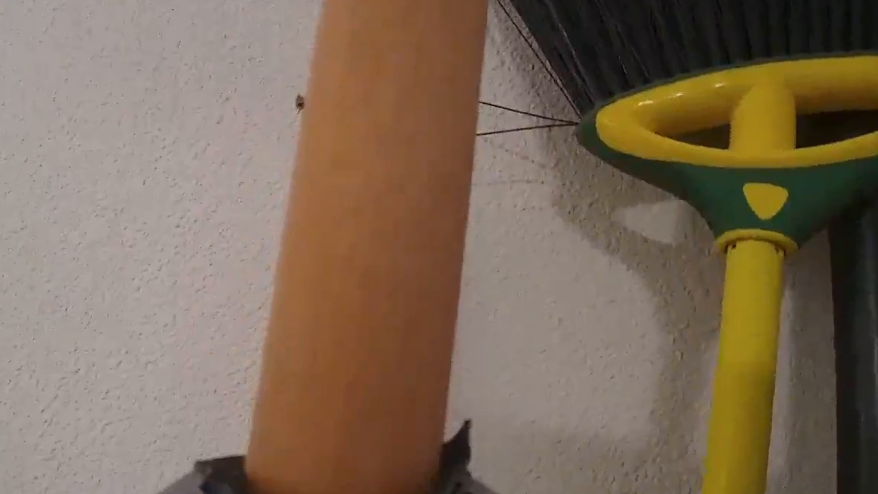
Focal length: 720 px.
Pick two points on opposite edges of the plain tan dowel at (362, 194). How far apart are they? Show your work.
Real size ≈ 2.7 cm
Endpoints: (291, 186), (467, 208)
Size in the image = √((467 - 291)² + (208 - 186)²) = 177 px
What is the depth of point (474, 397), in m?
0.385
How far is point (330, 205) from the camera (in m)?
0.104
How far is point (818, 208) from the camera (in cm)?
29.6
